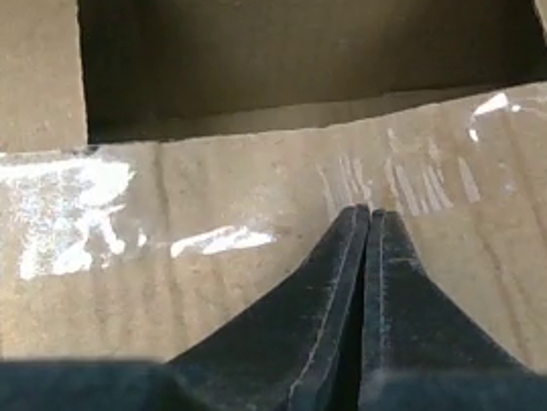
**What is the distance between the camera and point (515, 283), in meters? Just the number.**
0.146

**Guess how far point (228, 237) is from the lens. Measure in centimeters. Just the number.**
15.1

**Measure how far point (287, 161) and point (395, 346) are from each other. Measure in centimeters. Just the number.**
7.5

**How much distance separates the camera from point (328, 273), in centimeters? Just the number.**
11.1

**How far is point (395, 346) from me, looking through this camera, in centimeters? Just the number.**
8.5

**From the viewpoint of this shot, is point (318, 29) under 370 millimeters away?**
Yes.

